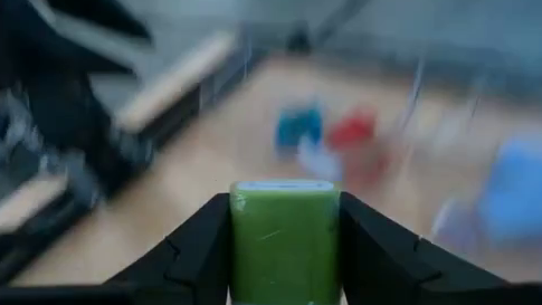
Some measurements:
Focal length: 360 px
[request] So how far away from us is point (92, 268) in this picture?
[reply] Maybe 46.3 centimeters.
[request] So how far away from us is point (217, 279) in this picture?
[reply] Maybe 7.8 centimeters.
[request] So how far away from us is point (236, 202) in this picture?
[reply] Maybe 9.0 centimeters.
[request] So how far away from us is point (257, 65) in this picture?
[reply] Maybe 69.3 centimeters.
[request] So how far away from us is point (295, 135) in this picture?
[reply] Maybe 51.4 centimeters.
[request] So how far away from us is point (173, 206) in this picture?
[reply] Maybe 50.1 centimeters.
